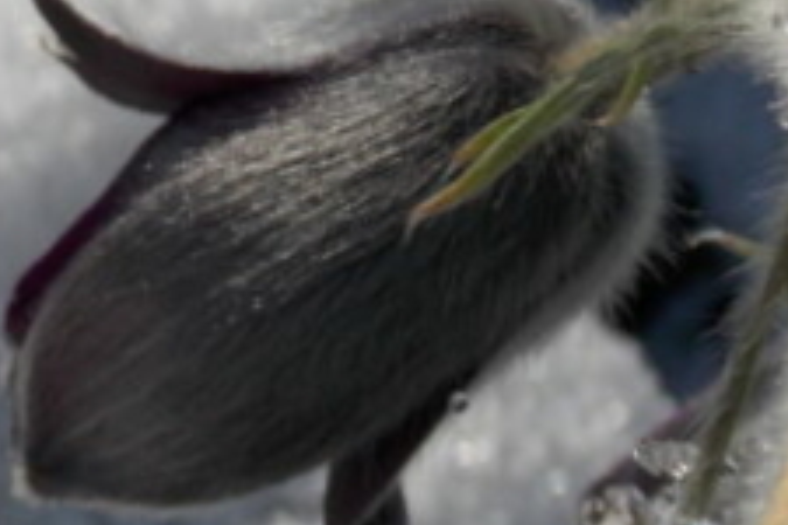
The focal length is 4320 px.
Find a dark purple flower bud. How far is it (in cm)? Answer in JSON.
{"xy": [313, 257], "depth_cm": 22.9}
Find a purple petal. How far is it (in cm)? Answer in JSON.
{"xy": [131, 61], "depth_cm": 23.5}
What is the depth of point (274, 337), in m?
0.230
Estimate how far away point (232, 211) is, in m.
0.231
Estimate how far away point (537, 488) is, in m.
0.286
